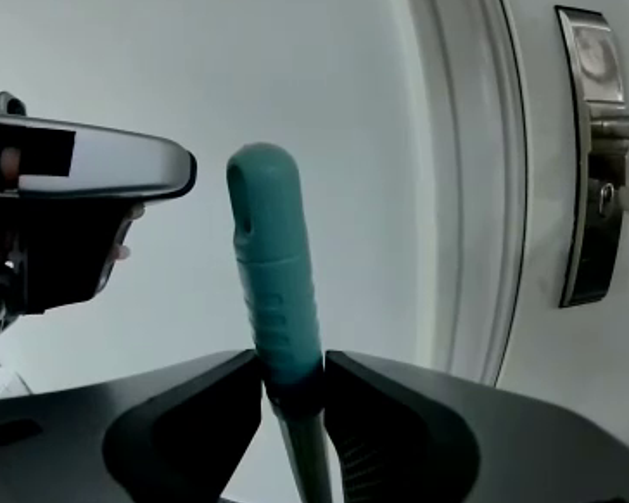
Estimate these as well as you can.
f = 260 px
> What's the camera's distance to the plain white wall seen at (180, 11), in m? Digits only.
0.213
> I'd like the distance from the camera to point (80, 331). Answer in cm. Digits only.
35.3
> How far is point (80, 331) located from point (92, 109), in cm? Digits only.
36.7
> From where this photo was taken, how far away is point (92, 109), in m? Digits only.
0.278
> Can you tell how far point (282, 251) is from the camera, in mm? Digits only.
80
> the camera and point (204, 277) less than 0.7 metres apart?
yes
